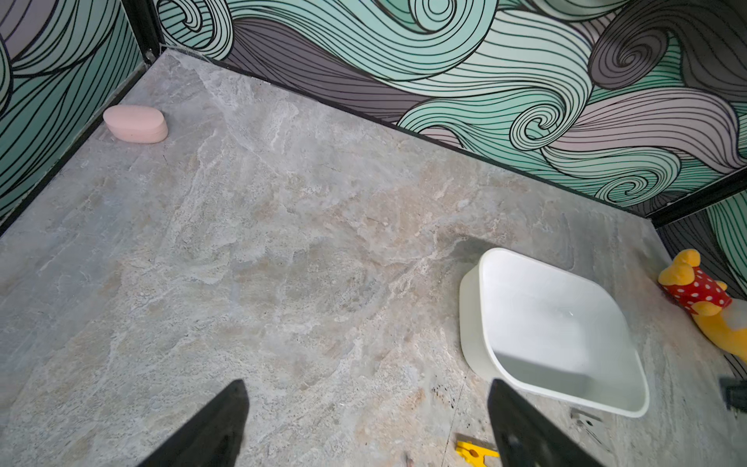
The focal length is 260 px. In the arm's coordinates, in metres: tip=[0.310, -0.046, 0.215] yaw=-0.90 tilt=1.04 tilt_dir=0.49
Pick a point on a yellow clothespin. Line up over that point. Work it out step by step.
Yellow clothespin: pixel (473, 453)
Spot straight below the gripper: (307, 400)
Error right in the picture ≈ 0.187 m
Error up in the picture ≈ -0.048 m
Picture right, in the arm's axes = (cos(yaw), sin(yaw)) = (cos(-0.90), sin(-0.90)) = (0.622, -0.783)
Picture up, in the arm's axes = (-sin(yaw), cos(yaw)) = (0.783, 0.622)
Move = error right × picture right + error up × picture up = 0.187 × (0.622, -0.783) + (-0.048) × (0.783, 0.622) = (0.079, -0.176) m
Goal = tip + move = (0.310, -0.046) + (0.079, -0.176) = (0.389, -0.222) m
Length of the move = √(0.079² + (-0.176)²) = 0.193 m
Lined up already (within 0.02 m)? 0.193 ≥ 0.02, so no
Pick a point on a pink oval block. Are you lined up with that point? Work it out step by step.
Pink oval block: pixel (136, 123)
Spot straight below the gripper: (307, 400)
Error right in the picture ≈ -0.245 m
Error up in the picture ≈ 0.276 m
Picture right, in the arm's axes = (cos(yaw), sin(yaw)) = (cos(-0.90), sin(-0.90)) = (0.622, -0.783)
Picture up, in the arm's axes = (-sin(yaw), cos(yaw)) = (0.783, 0.622)
Move = error right × picture right + error up × picture up = -0.245 × (0.622, -0.783) + 0.276 × (0.783, 0.622) = (0.064, 0.364) m
Goal = tip + move = (0.310, -0.046) + (0.064, 0.364) = (0.374, 0.318) m
Length of the move = √(0.064² + 0.364²) = 0.370 m
Lined up (within 0.02 m)? 0.370 ≥ 0.02, so no
